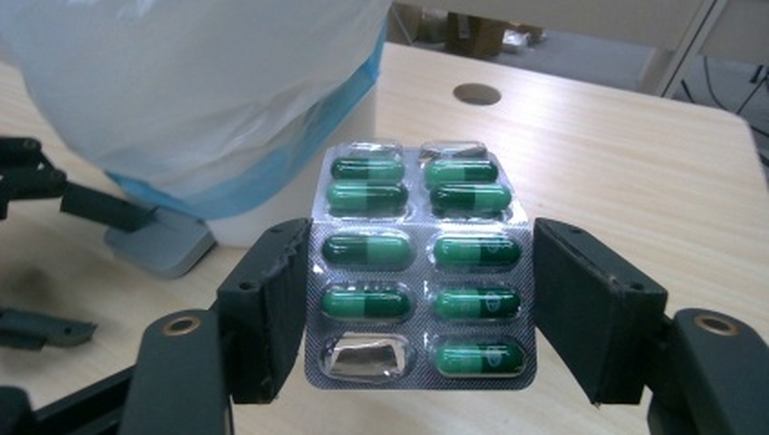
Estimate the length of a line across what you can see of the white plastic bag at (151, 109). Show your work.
True size ≈ 13.8 cm
Endpoints: (40, 109), (350, 109)
Apparent size = 350 - 40 = 310 px
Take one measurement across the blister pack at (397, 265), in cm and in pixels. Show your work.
True size ≈ 5.4 cm
Endpoints: (311, 265), (530, 265)
Apparent size = 530 - 311 = 219 px
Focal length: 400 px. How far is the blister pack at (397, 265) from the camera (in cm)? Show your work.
Distance from the camera = focal length · true size / apparent size = 400 · 5.4 / 219 = 9.9 cm
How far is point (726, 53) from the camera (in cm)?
123.4
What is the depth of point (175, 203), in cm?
23.8
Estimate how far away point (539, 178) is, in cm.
31.4
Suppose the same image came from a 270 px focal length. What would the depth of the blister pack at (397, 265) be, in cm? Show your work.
Distance from the camera = focal length · true size / apparent size = 270 · 5.4 / 219 = 6.7 cm
